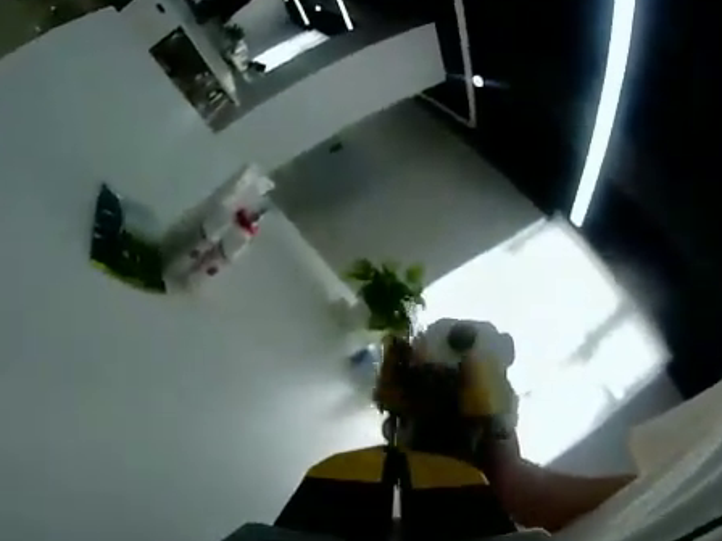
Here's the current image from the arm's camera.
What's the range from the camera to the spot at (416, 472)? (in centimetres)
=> 9 cm
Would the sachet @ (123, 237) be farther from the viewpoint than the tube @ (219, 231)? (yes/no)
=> no
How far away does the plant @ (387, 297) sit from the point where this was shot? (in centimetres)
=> 129 cm
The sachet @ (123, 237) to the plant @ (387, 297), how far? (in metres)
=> 1.04 m
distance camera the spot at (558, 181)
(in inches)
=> 109 in
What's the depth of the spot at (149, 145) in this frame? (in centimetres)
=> 54 cm
